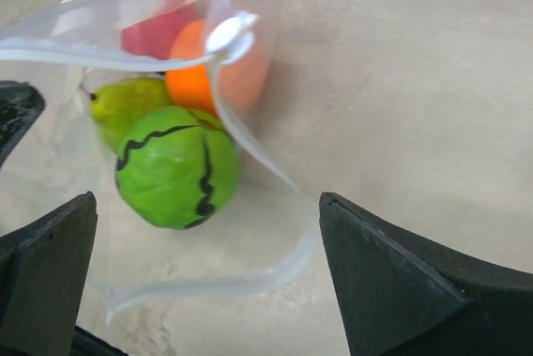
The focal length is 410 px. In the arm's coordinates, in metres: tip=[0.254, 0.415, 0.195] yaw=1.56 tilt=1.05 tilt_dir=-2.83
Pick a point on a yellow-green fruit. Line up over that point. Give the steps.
Yellow-green fruit: at (176, 177)
Going straight down, the gripper lands at: (324, 207)
Error right in the image ~ -0.057 m
Error up in the image ~ 0.017 m
Image right, in the arm's axes = (cos(yaw), sin(yaw)) = (cos(1.56), sin(1.56)) = (0.011, 1.000)
Image up, in the arm's axes = (-sin(yaw), cos(yaw)) = (-1.000, 0.011)
Move = error right * image right + error up * image up = -0.057 * (0.011, 1.000) + 0.017 * (-1.000, 0.011) = (-0.018, -0.057) m
New position = tip + move = (0.254, 0.415) + (-0.018, -0.057) = (0.236, 0.358) m
Length of the move = sqrt((-0.018)**2 + (-0.057)**2) = 0.060 m
Lined up already (within 0.02 m)? 0.060 >= 0.02, so no
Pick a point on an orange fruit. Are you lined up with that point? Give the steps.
Orange fruit: at (187, 91)
Going straight down, the gripper lands at: (324, 207)
Error right in the image ~ -0.065 m
Error up in the image ~ 0.075 m
Image right, in the arm's axes = (cos(yaw), sin(yaw)) = (cos(1.56), sin(1.56)) = (0.011, 1.000)
Image up, in the arm's axes = (-sin(yaw), cos(yaw)) = (-1.000, 0.011)
Move = error right * image right + error up * image up = -0.065 * (0.011, 1.000) + 0.075 * (-1.000, 0.011) = (-0.076, -0.064) m
New position = tip + move = (0.254, 0.415) + (-0.076, -0.064) = (0.178, 0.351) m
Length of the move = sqrt((-0.076)**2 + (-0.064)**2) = 0.099 m
Lined up (within 0.02 m)? 0.099 >= 0.02, so no
